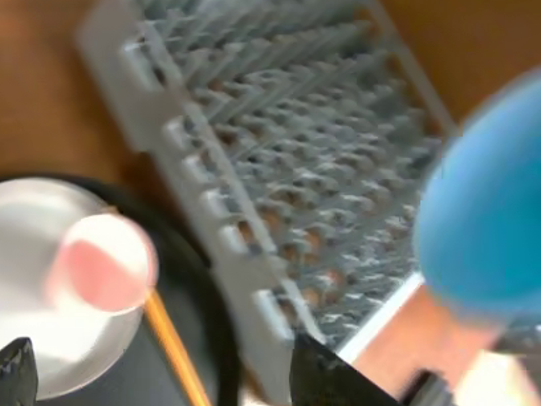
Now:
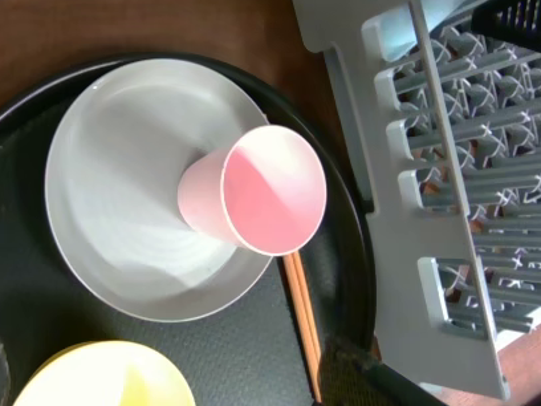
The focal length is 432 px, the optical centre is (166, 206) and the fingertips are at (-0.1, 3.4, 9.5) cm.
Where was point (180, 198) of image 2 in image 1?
[47, 286]
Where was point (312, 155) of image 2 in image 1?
[138, 229]
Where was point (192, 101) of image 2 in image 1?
[44, 208]
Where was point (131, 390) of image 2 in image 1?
out of view
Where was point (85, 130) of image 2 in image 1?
out of view
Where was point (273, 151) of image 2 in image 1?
[104, 233]
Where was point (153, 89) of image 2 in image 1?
[9, 205]
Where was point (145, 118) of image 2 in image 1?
[6, 229]
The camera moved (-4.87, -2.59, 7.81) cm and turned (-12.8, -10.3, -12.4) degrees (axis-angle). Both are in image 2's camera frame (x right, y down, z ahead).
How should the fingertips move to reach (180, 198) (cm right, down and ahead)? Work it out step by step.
Same point in image 1: (47, 286)
Lens distortion: small
With the camera's turn undone = (47, 286) rotated by (12.8, 10.3, 12.4) degrees = (125, 170)
Shift in x = 125 − 180 = -55 px
Pixels from centre = 125 − 166 = -41 px
Depth = (focal length × move right − pixels from centre × move ahead) ÷ shift = (432 × (-4.87) − (-41) × 7.81) ÷ (-55) = (-2103.84 − (-320.21)) ÷ (-55) = -1783.63 ÷ (-55) = 32.4 cm
Right of the camera = (x − centre x) × depth ÷ focal length = (180 − 166) × 32.4 ÷ 432 = 1.0 cm
Down from the camera = (y − centre y) × depth ÷ focal length = (198 − 206) × 32.4 ÷ 432 = -0.6 cm
Offset = (right, down, depth) − fingertips = (1.0, -0.6, 32.4) − (-0.1, 3.4, 9.5) = (1.1, -4.0, 22.9) cm
Would the fingertips close on that exact spot? no
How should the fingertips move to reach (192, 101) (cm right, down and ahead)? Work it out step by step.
Same point in image 1: (44, 208)
Lens distortion: small
With the camera's turn undone = (44, 208) rotated by (12.8, 10.3, 12.4) degrees = (135, 94)
Shift in x = 135 − 192 = -57 px
Pixels from centre = 135 − 166 = -31 px
Depth = (focal length × move right − pixels from centre × move ahead) ÷ shift = (432 × (-4.87) − (-31) × 7.81) ÷ (-57) = (-2103.84 − (-242.11)) ÷ (-57) = -1861.73 ÷ (-57) = 32.7 cm
Right of the camera = (x − centre x) × depth ÷ focal length = (192 − 166) × 32.7 ÷ 432 = 2.0 cm
Down from the camera = (y − centre y) × depth ÷ focal length = (101 − 206) × 32.7 ÷ 432 = -7.9 cm
Offset = (right, down, depth) − fingertips = (2.0, -7.9, 32.7) − (-0.1, 3.4, 9.5) = (2.1, -11.3, 23.2) cm
Would the fingertips close on that exact spot? no
